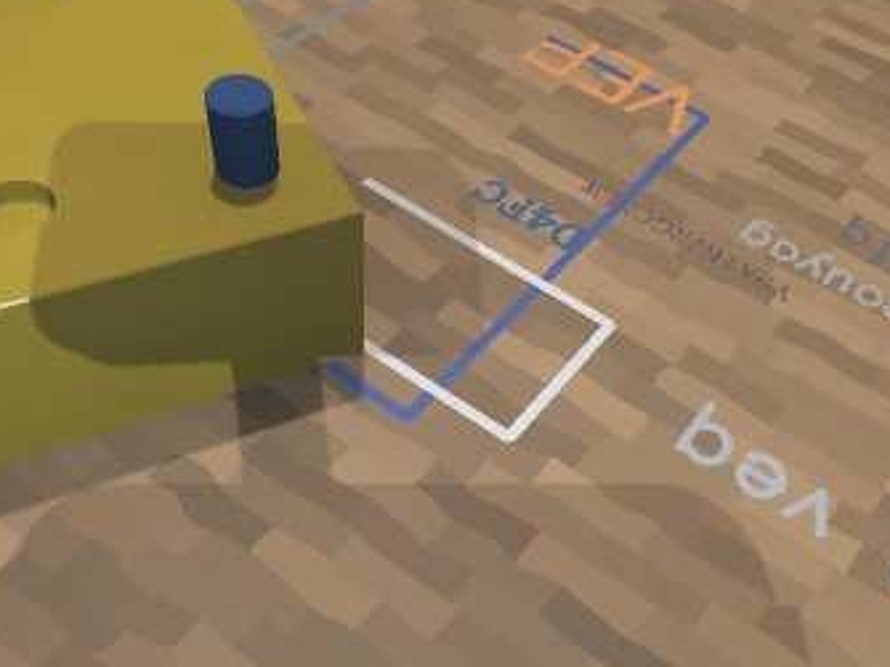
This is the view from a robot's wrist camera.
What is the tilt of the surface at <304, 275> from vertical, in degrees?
0
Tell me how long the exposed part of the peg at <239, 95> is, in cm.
2
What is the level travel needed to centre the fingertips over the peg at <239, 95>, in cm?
15
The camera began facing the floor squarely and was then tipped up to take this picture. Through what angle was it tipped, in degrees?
41
